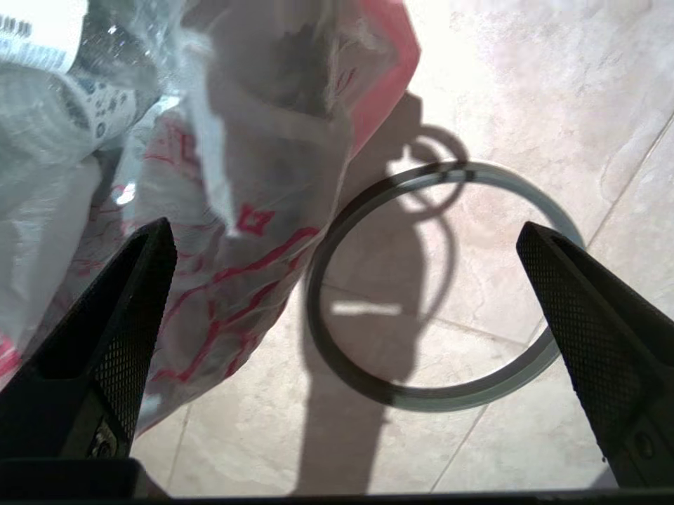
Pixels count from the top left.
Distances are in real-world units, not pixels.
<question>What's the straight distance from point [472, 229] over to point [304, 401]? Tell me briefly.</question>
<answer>Somewhere around 10.1 inches.</answer>
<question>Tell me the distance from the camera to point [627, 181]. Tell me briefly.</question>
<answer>15.6 inches, roughly.</answer>
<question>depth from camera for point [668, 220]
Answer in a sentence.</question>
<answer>That's 16.2 inches.</answer>
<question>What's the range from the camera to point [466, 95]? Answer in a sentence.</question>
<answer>That's 14.5 inches.</answer>
